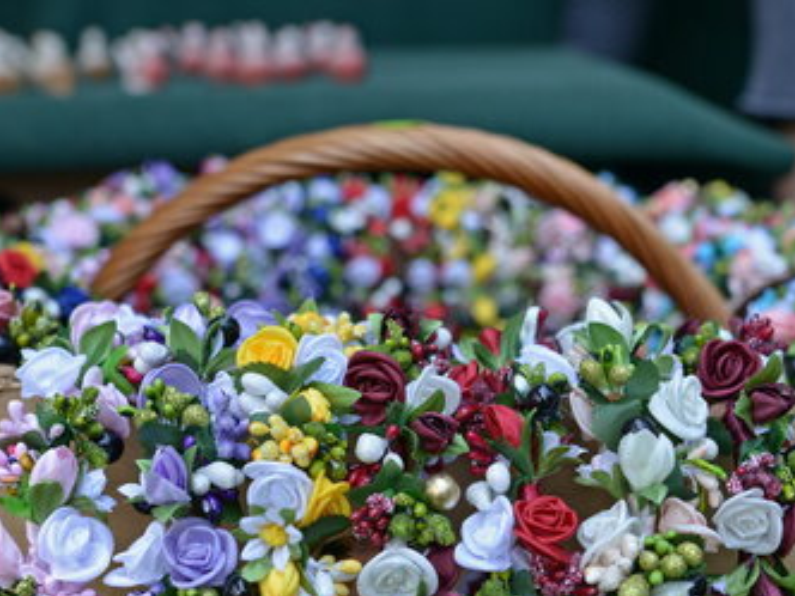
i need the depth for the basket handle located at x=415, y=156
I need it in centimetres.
68.8

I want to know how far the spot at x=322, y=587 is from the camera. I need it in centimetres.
57.1

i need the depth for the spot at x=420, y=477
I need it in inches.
23.2

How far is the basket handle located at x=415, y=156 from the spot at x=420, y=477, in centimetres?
17.1

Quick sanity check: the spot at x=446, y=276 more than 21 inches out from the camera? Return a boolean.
True

